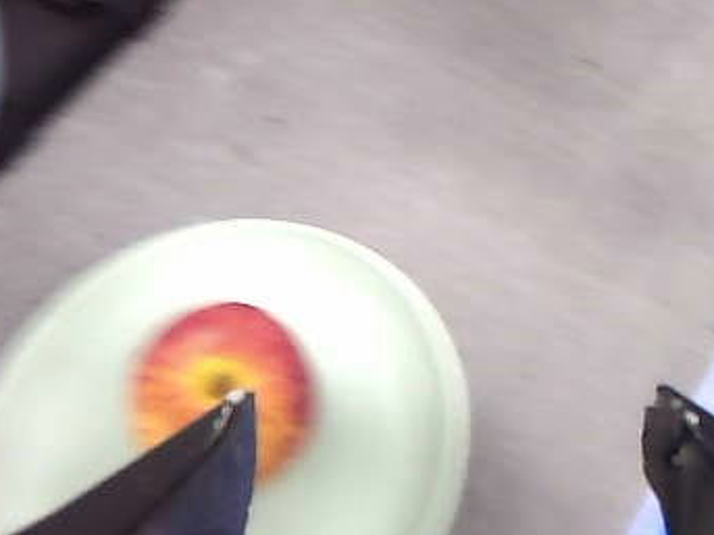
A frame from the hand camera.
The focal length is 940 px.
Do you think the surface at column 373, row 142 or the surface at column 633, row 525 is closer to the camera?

the surface at column 633, row 525

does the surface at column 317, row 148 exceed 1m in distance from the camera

no

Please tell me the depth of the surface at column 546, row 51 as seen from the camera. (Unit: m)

0.480m

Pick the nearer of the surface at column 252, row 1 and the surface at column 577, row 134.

the surface at column 577, row 134

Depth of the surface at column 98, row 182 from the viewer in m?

0.490m

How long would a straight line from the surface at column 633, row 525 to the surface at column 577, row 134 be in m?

0.188m

